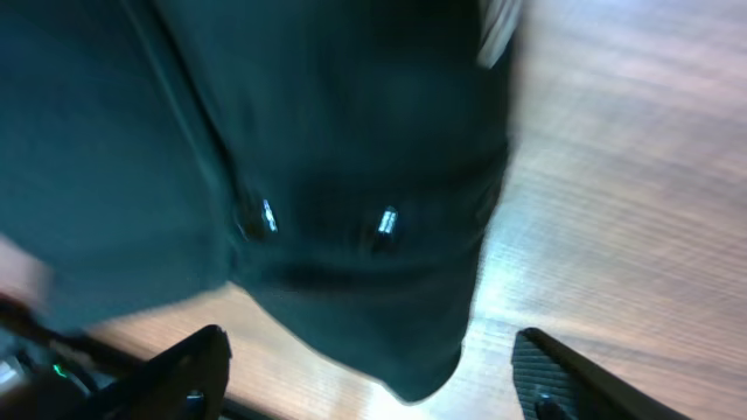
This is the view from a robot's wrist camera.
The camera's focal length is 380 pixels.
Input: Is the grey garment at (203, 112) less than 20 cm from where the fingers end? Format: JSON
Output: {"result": true}
